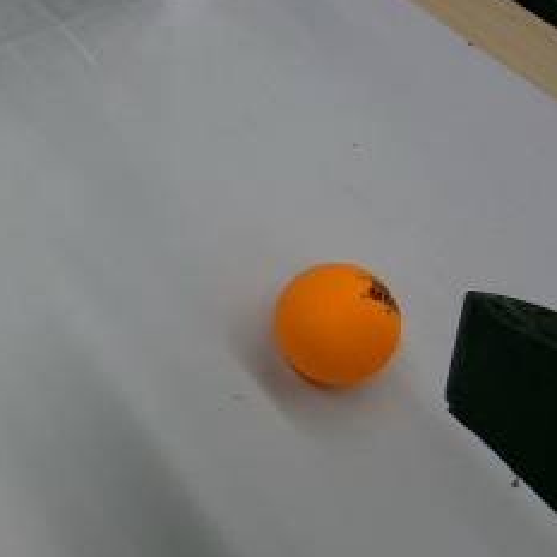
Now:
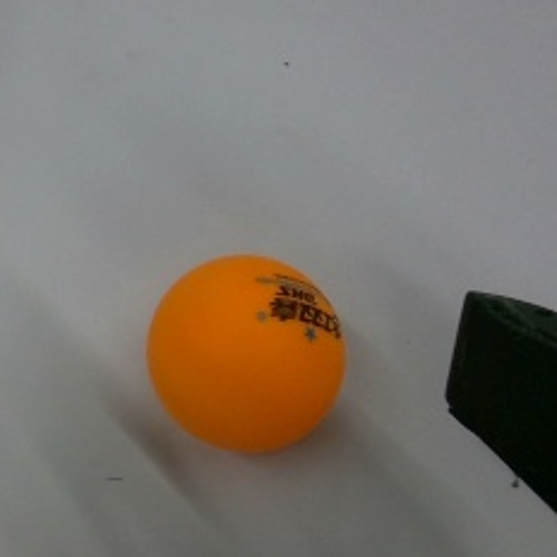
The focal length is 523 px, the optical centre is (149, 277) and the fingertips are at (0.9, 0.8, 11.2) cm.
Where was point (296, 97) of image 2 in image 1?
[361, 168]
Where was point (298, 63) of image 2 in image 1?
[363, 144]
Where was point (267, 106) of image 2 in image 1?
[341, 172]
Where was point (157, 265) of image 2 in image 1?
[268, 266]
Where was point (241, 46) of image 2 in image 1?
[323, 127]
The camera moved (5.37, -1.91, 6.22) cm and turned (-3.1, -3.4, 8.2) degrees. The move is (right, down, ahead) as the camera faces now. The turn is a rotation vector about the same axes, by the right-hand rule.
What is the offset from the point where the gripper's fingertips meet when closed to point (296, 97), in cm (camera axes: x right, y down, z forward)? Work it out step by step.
Match in image 1: (361, 168)
Lens distortion: small
With the camera's turn undone = (361, 168) rotated by (3.1, 3.4, -8.2) degrees = (381, 102)
Parallax in x = 381 - 296 = 85 px
Pixels from centre = 381 - 149 = 232 px
Depth = (focal length * move right - pixels from centre * move ahead) / parallax = (523 * 5.37 - 232 * 6.22) / 85 = (2808.51 - 1443.04) / 85 = 1365.47 / 85 = 16.1 cm
Right of the camera = (x - centre x) * depth / focal length = (296 - 149) * 16.1 / 523 = 4.5 cm
Down from the camera = (y - centre y) * depth / focal length = (97 - 277) * 16.1 / 523 = -5.5 cm
Offset = (right, down, depth) - fingertips = (4.5, -5.5, 16.1) - (0.9, 0.8, 11.2) = (3.6, -6.3, 4.9) cm
Between the fingers? no
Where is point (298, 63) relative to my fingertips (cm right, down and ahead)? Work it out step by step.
Match in image 1: (363, 144)
Lens distortion: small
With the camera's turn undone = (363, 144) rotated by (3.1, 3.4, -8.2) degrees = (380, 77)
Parallax in x = 380 - 298 = 82 px
Pixels from centre = 380 - 149 = 231 px
Depth = (focal length * move right - pixels from centre * move ahead) / parallax = (523 * 5.37 - 231 * 6.22) / 82 = (2808.51 - 1436.82) / 82 = 1371.69 / 82 = 16.7 cm
Right of the camera = (x - centre x) * depth / focal length = (298 - 149) * 16.7 / 523 = 4.8 cm
Down from the camera = (y - centre y) * depth / focal length = (63 - 277) * 16.7 / 523 = -6.8 cm
Offset = (right, down, depth) - fingertips = (4.8, -6.8, 16.7) - (0.9, 0.8, 11.2) = (3.9, -7.6, 5.5) cm
Between the fingers? no
